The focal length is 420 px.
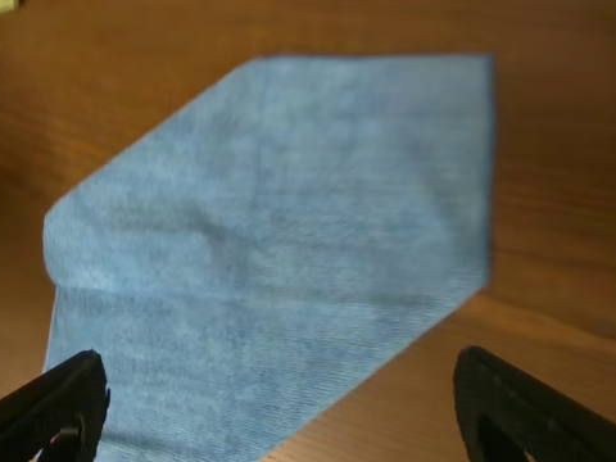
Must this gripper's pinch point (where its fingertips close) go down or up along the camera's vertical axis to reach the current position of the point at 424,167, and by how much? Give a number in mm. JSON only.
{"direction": "up", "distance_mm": 74}

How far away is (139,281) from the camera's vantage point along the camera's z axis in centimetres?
28.9

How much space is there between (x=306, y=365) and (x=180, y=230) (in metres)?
0.126

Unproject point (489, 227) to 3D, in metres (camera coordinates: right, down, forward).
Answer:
(0.107, -0.002, 0.256)

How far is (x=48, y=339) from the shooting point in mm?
294

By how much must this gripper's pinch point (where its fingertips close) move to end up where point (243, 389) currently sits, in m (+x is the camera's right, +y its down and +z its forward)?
(-0.034, 0.068, 0.171)

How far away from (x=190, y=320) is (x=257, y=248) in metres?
0.067

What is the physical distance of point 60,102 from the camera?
32.5cm

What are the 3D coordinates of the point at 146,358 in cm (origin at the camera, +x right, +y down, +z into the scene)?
(-11.2, 8.9, 27.9)

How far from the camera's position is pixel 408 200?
266 millimetres

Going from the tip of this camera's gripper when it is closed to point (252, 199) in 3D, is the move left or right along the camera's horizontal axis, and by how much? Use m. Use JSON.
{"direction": "left", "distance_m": 0.030}

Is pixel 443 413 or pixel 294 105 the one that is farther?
pixel 294 105

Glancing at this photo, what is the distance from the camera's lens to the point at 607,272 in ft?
0.796

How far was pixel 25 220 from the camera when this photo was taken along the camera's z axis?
12.34 inches

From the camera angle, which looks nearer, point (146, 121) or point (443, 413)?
point (443, 413)

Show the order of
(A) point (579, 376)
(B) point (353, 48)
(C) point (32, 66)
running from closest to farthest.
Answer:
(A) point (579, 376)
(B) point (353, 48)
(C) point (32, 66)

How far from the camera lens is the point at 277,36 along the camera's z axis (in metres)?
0.299

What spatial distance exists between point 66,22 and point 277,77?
20.2 centimetres

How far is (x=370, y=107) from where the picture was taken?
0.279 metres

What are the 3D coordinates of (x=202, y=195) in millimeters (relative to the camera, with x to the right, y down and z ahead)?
(-75, -25, 290)

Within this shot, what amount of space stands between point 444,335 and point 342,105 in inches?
6.27

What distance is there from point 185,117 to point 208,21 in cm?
7.8

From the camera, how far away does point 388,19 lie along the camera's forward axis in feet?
0.940

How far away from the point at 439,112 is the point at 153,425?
0.278 meters

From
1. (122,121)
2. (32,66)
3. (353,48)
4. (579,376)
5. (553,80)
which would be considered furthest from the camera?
(32,66)

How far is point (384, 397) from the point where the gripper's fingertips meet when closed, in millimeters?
178
